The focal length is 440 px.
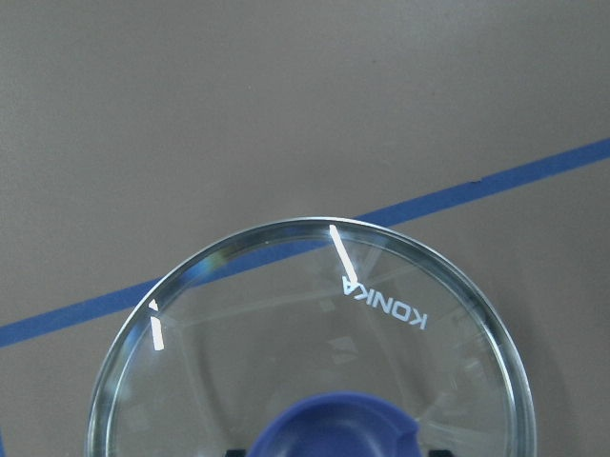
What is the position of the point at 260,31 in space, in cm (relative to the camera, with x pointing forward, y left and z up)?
(23.9, 2.4, 10.7)

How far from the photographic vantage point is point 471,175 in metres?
0.230

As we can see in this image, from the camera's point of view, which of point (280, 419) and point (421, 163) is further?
point (421, 163)

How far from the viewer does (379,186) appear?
229mm

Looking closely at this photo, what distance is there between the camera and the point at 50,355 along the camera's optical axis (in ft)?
0.714

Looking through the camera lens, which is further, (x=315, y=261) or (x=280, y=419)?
(x=315, y=261)

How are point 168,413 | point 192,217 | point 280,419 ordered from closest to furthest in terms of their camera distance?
point 280,419 → point 168,413 → point 192,217

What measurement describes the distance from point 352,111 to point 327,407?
0.481 feet

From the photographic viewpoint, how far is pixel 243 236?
20.7 centimetres

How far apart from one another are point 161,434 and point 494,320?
0.156 m

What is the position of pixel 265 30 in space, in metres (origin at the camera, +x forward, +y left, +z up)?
(0.239, 0.021, 0.108)

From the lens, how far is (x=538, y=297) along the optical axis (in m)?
0.222

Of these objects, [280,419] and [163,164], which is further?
[163,164]

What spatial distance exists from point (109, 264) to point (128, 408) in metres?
0.071

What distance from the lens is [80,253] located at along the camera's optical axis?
224 millimetres

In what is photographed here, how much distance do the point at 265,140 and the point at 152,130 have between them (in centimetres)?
5.9

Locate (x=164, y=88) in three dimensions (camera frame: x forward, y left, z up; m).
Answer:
(0.235, 0.075, 0.076)

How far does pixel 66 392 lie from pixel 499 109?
0.264 m

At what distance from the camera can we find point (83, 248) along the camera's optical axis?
0.224m

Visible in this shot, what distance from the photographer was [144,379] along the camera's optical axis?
19.8cm

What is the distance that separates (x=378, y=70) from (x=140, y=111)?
0.128 meters

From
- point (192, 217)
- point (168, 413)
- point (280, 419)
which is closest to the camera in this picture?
point (280, 419)

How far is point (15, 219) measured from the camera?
22.6cm
